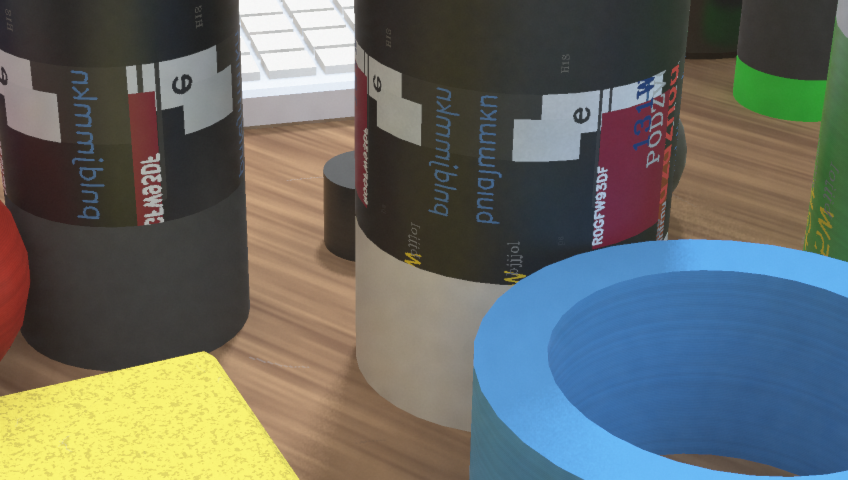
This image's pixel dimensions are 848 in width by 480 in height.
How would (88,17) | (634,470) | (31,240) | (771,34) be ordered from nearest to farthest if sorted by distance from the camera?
(634,470) < (88,17) < (31,240) < (771,34)

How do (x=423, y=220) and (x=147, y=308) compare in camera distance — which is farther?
(x=147, y=308)

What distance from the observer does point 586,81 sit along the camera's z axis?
0.338 meters

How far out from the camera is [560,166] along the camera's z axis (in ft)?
1.135

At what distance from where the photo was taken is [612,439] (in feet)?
0.956

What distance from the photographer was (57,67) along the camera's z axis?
0.363 m

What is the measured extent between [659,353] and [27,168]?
0.502 feet

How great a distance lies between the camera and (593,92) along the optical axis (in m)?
0.340

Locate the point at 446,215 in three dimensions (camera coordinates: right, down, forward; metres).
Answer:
(0.005, -0.005, 0.355)

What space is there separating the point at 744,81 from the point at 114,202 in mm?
258

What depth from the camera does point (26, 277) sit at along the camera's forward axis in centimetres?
38.0

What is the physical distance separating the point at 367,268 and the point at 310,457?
47 mm

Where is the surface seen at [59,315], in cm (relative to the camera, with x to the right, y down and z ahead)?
(-8.9, 1.8, 39.5)

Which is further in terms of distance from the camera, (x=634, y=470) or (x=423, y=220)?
(x=423, y=220)

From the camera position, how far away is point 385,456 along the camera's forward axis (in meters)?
0.368

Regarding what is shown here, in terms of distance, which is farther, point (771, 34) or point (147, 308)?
point (771, 34)

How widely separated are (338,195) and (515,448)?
0.165 metres

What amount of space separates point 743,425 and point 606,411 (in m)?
0.033

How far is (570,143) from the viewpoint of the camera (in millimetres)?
344

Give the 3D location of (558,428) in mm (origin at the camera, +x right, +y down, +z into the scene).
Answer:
(25, 34, 294)

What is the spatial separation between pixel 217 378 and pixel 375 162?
0.200 ft

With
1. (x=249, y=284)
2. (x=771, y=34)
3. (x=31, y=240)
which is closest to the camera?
(x=31, y=240)

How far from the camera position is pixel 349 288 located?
43.8 cm
